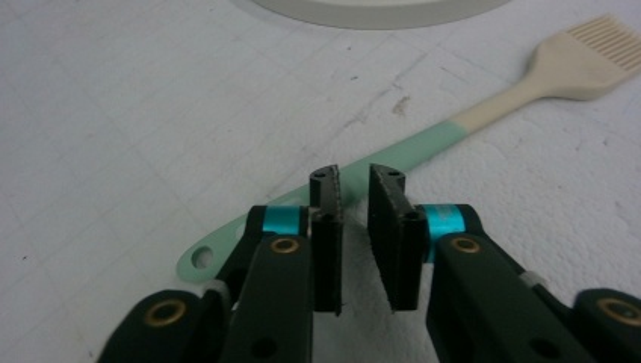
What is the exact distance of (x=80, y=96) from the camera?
0.495ft

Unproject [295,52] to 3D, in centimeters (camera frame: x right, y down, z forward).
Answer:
(-1.1, -6.0, 15.3)

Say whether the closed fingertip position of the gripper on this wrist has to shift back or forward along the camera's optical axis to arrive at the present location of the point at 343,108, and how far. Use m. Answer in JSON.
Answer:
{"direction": "forward", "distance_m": 0.022}

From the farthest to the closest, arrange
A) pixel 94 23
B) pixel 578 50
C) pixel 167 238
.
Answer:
pixel 94 23 > pixel 578 50 > pixel 167 238

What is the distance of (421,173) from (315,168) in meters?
0.038

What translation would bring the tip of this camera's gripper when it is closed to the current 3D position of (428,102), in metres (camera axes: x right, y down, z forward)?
(0.035, -0.038, 0.020)

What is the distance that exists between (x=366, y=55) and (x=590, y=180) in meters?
0.098

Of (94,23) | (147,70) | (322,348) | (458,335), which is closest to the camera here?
(458,335)

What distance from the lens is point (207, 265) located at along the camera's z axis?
0.343 feet

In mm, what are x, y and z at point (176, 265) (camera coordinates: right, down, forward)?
(-47, 28, 107)

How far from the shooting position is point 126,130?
0.138 metres

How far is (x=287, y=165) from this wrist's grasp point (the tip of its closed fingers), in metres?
0.026

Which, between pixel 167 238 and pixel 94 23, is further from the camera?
pixel 94 23

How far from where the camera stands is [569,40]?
0.443 ft

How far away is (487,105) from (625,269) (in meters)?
0.068

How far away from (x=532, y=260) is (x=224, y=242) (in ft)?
0.318

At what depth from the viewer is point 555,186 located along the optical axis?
111 mm

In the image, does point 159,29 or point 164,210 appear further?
point 159,29

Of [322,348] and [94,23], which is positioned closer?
[322,348]

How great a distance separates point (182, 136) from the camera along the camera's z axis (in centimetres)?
13.4

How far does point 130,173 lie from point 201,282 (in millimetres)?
58

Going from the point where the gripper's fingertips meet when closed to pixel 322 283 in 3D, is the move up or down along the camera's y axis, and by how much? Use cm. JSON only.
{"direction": "down", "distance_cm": 1.7}

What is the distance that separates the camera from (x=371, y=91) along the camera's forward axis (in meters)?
0.137

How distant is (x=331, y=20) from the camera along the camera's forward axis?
157mm

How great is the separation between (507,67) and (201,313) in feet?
0.488

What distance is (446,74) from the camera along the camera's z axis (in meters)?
0.139

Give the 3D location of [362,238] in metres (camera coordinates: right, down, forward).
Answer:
(0.012, 0.016, 0.095)
